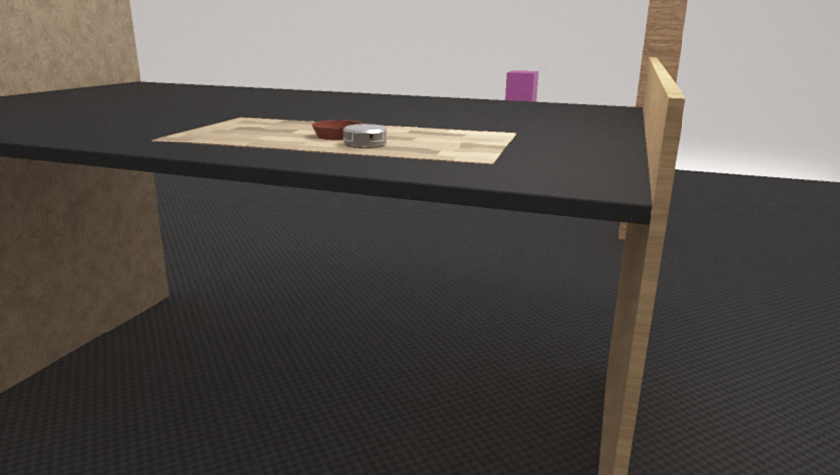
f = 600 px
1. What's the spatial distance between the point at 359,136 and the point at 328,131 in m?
Roughly 0.11 metres
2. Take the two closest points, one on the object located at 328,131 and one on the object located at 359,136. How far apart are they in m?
Roughly 0.02 metres
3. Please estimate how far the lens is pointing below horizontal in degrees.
Roughly 19 deg
